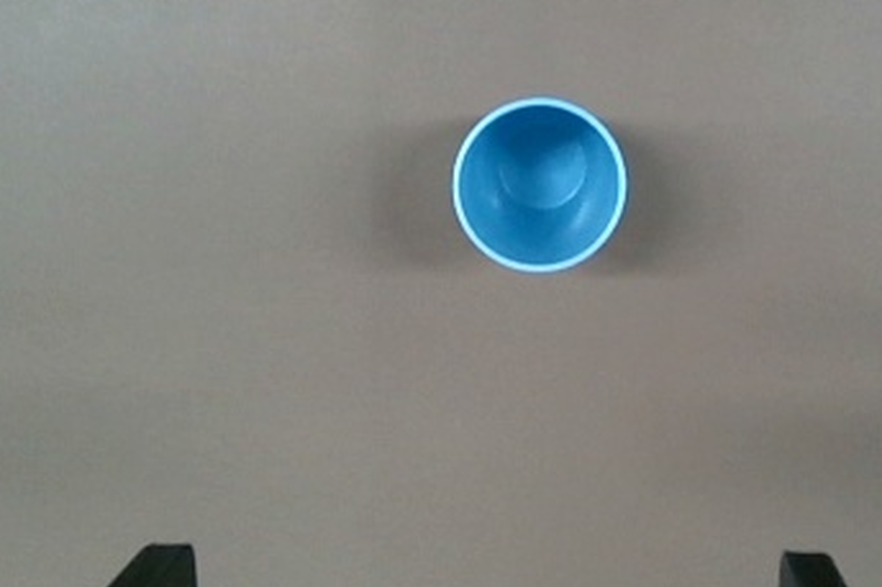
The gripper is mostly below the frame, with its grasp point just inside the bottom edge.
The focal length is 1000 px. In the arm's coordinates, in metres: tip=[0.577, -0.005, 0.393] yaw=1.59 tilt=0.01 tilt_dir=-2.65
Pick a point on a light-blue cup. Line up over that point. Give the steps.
Light-blue cup: pixel (542, 180)
Spot straight below the gripper: (540, 245)
Offset right in the image ≈ 0.002 m
Offset up in the image ≈ 0.037 m
Image right, in the arm's axes = (cos(yaw), sin(yaw)) = (cos(1.59), sin(1.59)) = (-0.019, 1.000)
Image up, in the arm's axes = (-sin(yaw), cos(yaw)) = (-1.000, -0.019)
Move = offset right × image right + offset up × image up = 0.002 × (-0.019, 1.000) + 0.037 × (-1.000, -0.019) = (-0.037, 0.001) m
New position = tip + move = (0.577, -0.005) + (-0.037, 0.001) = (0.540, -0.004) m
Distance to move = √((-0.037)² + 0.001²) = 0.037 m
Lined up before the move (within 0.02 m)? 0.037 ≥ 0.02, so no
